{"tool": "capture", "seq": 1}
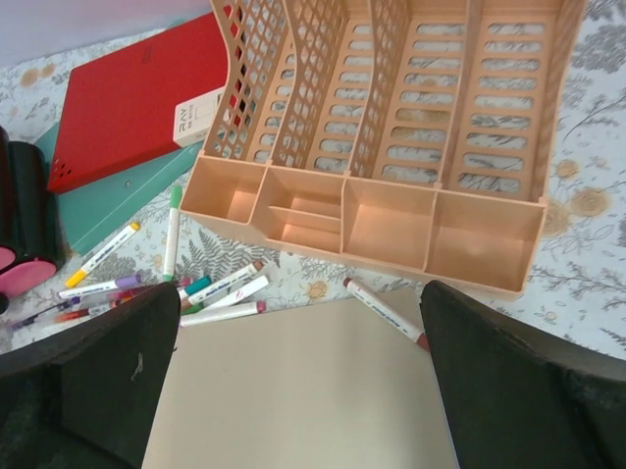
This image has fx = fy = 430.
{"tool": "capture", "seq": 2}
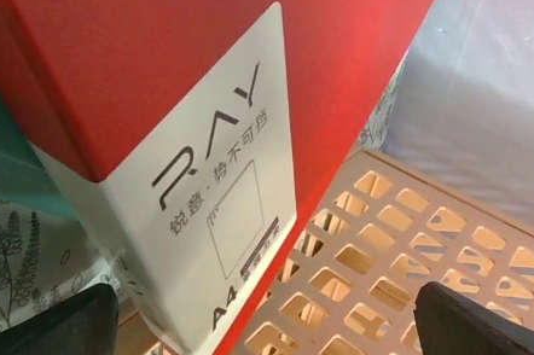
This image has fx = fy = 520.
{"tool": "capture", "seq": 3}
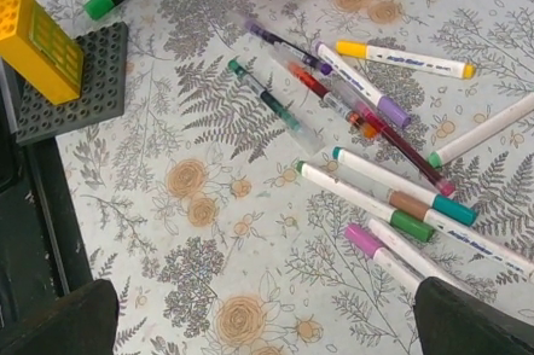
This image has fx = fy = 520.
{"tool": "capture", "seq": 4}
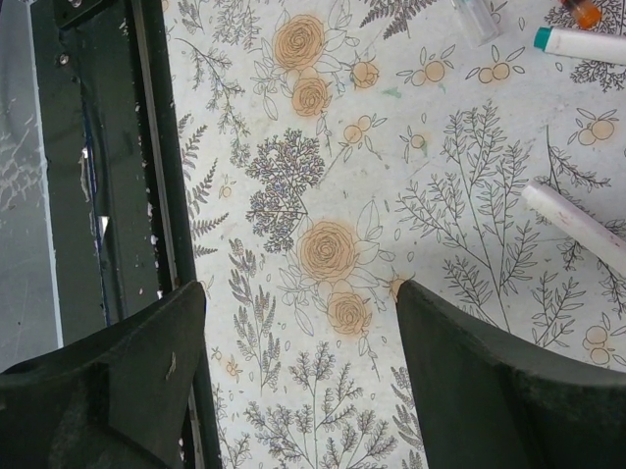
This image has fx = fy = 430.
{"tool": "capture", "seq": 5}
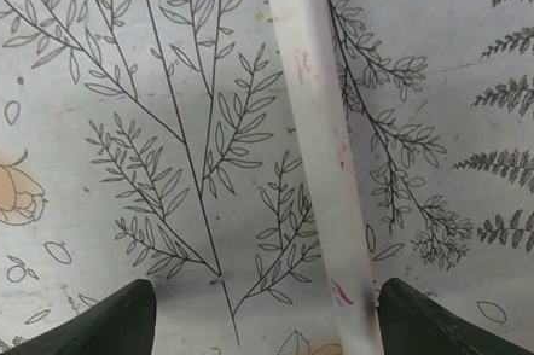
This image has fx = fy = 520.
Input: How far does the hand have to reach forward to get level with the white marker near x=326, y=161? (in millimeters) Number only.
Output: 17
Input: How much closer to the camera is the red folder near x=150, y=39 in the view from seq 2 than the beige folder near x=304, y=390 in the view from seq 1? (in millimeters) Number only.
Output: 344
